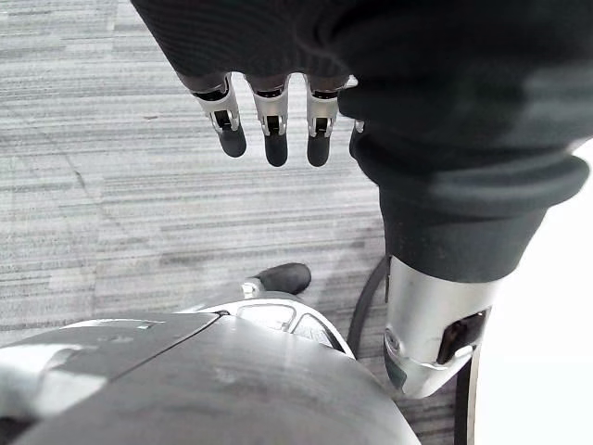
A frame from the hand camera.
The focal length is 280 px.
**what depth is the grey floor @ [111, 185] at**
57.8 cm

**Of the spot at pixel [248, 70] and the spot at pixel [52, 334], which is a longer way from the camera?**
the spot at pixel [52, 334]

**Can you estimate how far the spot at pixel [467, 334] is from the grey floor @ [111, 185]?**
67.6 cm

**Along the optical axis, what's the offset from the spot at pixel [467, 334] to the spot at pixel [198, 235]?**
48.7 cm

**From where this photo was taken, how far away is the spot at pixel [85, 293]?**
53.2 cm

**What is the direct line distance between the spot at pixel [210, 145] and the spot at pixel [248, 70]?**
57.6 cm

**Estimate how far from the lens the spot at pixel [210, 145] is.**
61.8 cm

